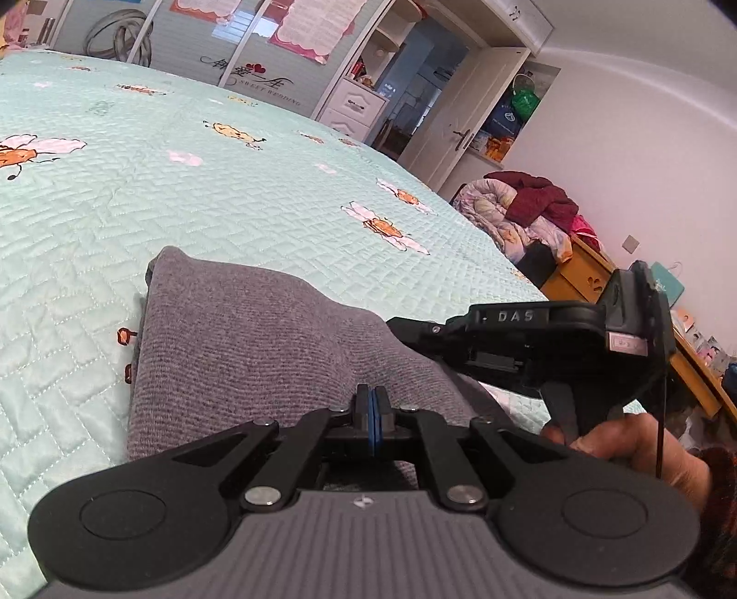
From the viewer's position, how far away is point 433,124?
2.79m

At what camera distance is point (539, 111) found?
206.4 cm

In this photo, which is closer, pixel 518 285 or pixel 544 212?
pixel 518 285

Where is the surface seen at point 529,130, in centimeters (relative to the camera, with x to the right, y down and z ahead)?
(125.8, -139.0, 213.4)

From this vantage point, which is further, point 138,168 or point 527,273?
point 527,273

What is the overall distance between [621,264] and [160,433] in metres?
2.11

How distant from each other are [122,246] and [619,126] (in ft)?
8.27

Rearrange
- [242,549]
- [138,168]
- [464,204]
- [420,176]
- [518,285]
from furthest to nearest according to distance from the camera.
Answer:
[420,176], [464,204], [518,285], [138,168], [242,549]

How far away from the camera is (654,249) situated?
53.41 inches

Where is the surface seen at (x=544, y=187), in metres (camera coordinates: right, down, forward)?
(0.963, -0.672, 1.575)

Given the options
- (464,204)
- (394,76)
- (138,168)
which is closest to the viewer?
(138,168)

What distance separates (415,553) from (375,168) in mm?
1034

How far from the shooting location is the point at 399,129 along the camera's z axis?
4.48 metres

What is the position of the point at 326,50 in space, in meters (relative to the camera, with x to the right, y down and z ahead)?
(-0.243, -1.675, 1.722)

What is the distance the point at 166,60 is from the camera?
1.41m

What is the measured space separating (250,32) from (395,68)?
9.711 feet

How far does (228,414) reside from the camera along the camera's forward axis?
10.8cm

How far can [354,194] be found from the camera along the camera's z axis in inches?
23.08

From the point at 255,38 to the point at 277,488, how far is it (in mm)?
2344

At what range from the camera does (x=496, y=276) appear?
65.3cm

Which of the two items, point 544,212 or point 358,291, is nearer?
point 358,291

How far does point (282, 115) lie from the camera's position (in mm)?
1005

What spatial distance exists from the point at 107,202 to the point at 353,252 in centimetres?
25.1
